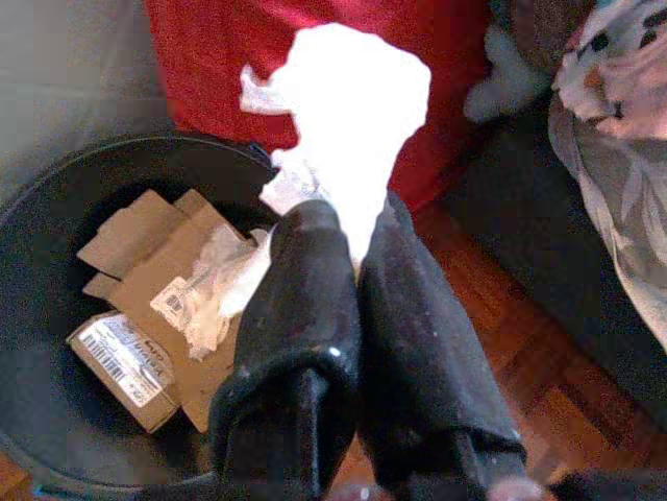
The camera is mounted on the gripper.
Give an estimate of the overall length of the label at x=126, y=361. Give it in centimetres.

9.3

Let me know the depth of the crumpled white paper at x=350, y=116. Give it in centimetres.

8.7

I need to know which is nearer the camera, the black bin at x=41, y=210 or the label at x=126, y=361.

black bin

